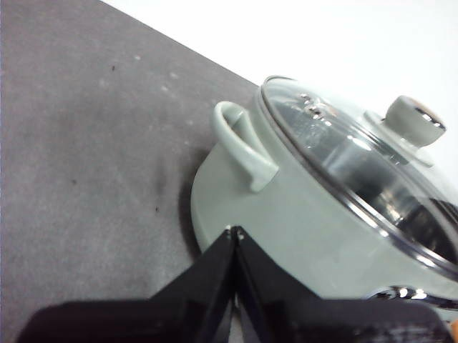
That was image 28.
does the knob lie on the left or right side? right
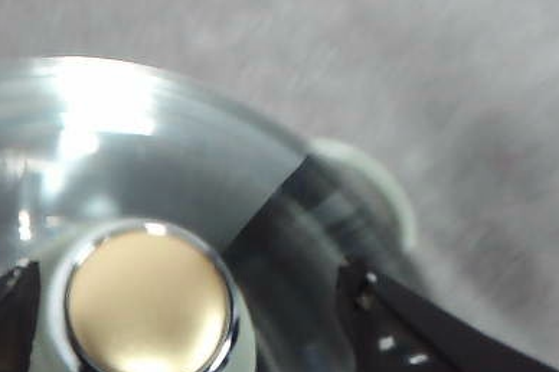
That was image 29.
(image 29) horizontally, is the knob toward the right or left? left
